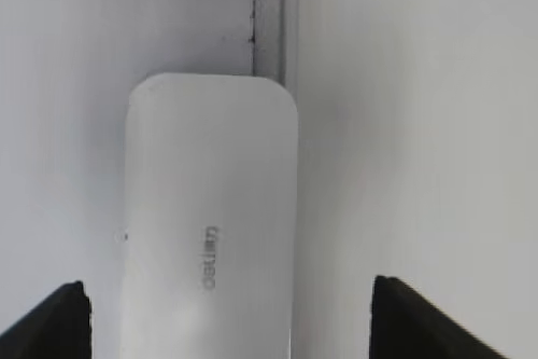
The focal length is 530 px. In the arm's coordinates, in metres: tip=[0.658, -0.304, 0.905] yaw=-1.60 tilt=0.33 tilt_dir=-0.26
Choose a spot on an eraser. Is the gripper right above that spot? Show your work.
Eraser: pixel (209, 262)
Where the gripper would land: (210, 252)
Gap right in the image ≈ -0.001 m
Gap up in the image ≈ -0.004 m
Image right, in the arm's axes = (cos(yaw), sin(yaw)) = (cos(-1.60), sin(-1.60)) = (-0.029, -1.000)
Image up, in the arm's axes = (-sin(yaw), cos(yaw)) = (1.000, -0.029)
Move = gap right * image right + gap up * image up = -0.001 * (-0.029, -1.000) + (-0.004) * (1.000, -0.029) = (-0.004, 0.001) m
New position = tip + move = (0.658, -0.304) + (-0.004, 0.001) = (0.654, -0.303) m
Length of the move = sqrt((-0.004)^2 + 0.001^2) = 0.004 m
Lined up (within 0.02 m)? 0.004 < 0.02, so yes
